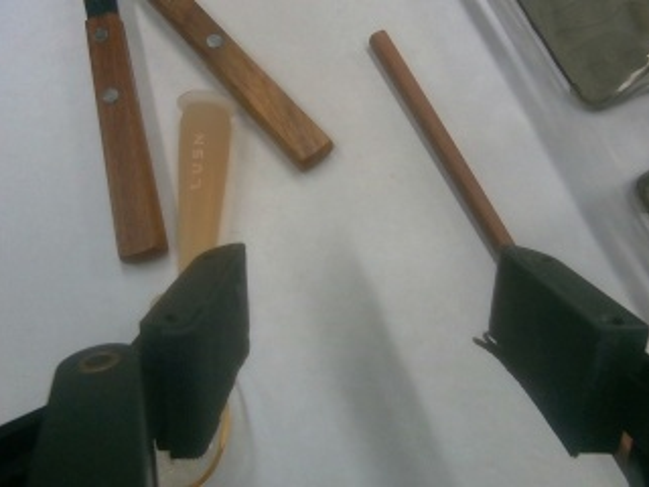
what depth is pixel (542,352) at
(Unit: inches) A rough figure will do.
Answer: 3
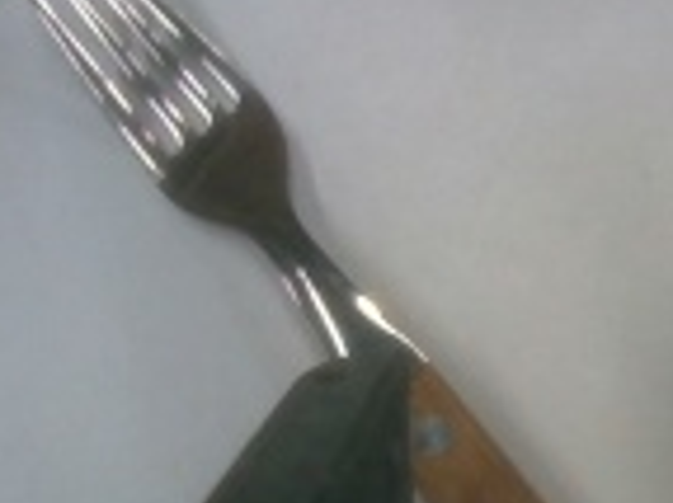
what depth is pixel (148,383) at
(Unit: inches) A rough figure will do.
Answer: 7
